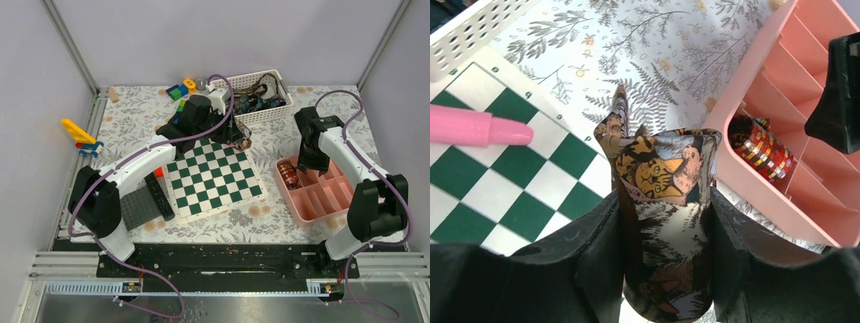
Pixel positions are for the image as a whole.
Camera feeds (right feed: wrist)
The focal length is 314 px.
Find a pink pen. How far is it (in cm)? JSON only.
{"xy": [435, 121], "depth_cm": 25.4}
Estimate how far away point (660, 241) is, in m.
0.105
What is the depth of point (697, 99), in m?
0.412
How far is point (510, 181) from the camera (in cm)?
29.8
